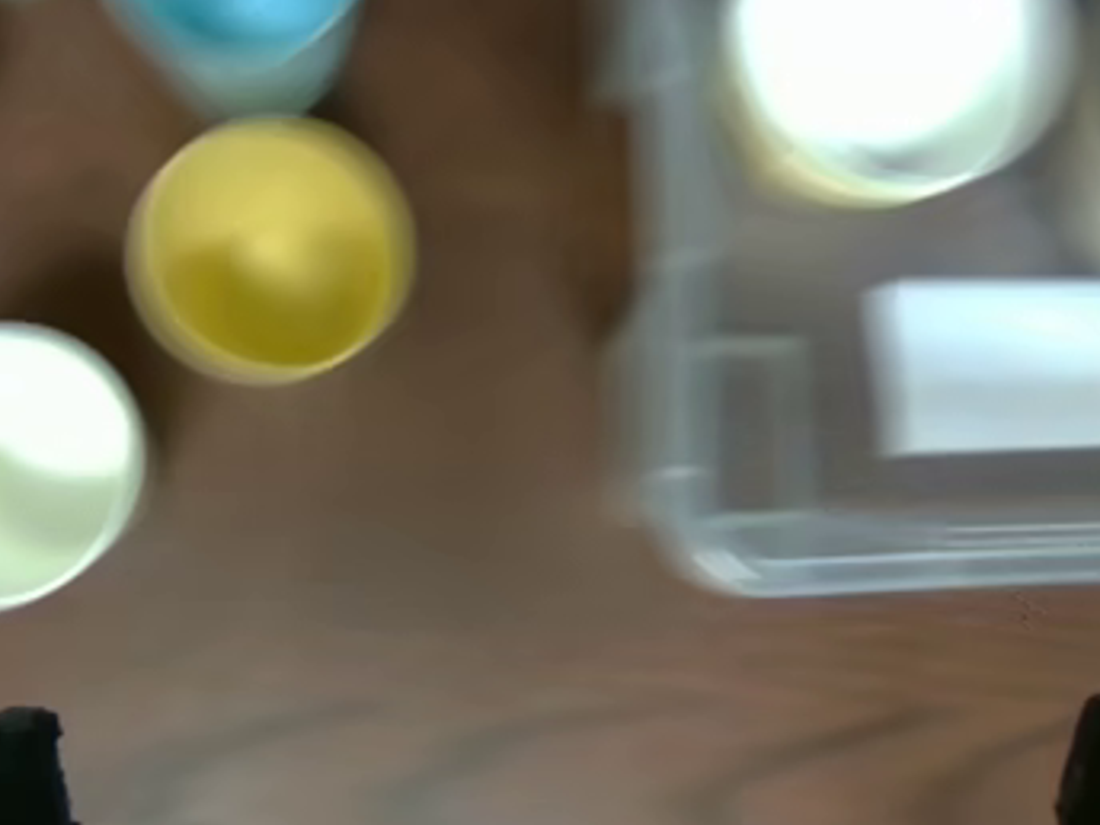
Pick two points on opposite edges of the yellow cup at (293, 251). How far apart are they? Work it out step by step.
Real size ≈ 8.0 cm
Endpoints: (129, 251), (410, 251)
Size in pixels = 410 − 129 = 281 px
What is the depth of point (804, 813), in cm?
39.6
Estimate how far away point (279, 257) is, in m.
0.381
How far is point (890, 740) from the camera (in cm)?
40.6
